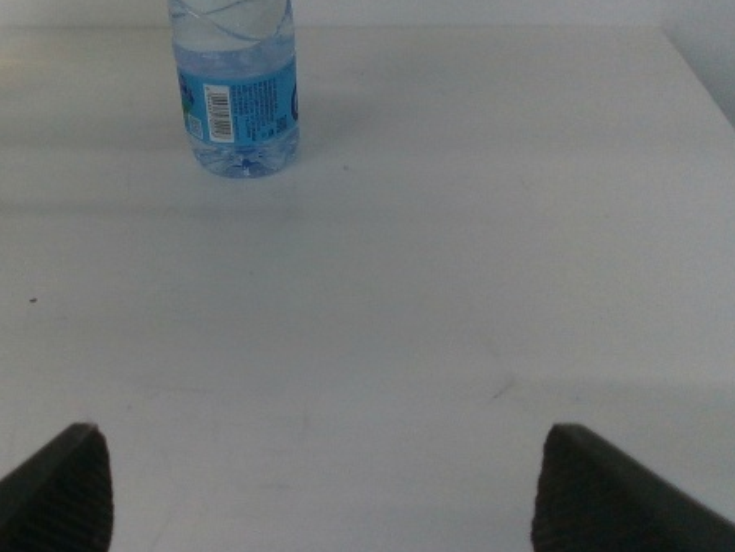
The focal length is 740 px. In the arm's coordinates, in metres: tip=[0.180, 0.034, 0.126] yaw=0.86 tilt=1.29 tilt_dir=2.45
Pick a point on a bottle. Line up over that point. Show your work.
Bottle: pixel (229, 13)
Going straight down, the gripper lands: below the image
Error right in the image ≈ -0.038 m
Error up in the image ≈ 0.294 m
Image right, in the arm's axes = (cos(yaw), sin(yaw)) = (cos(0.86), sin(0.86)) = (0.652, 0.758)
Image up, in the arm's axes = (-sin(yaw), cos(yaw)) = (-0.758, 0.652)
Move = error right × image right + error up × image up = -0.038 × (0.652, 0.758) + 0.294 × (-0.758, 0.652) = (-0.248, 0.163) m
Target = tip + move = (0.180, 0.034) + (-0.248, 0.163) = (-0.068, 0.197) m
Distance to move = √((-0.248)² + 0.163²) = 0.297 m
Already lined up (within 0.02 m)? 0.297 ≥ 0.02, so no
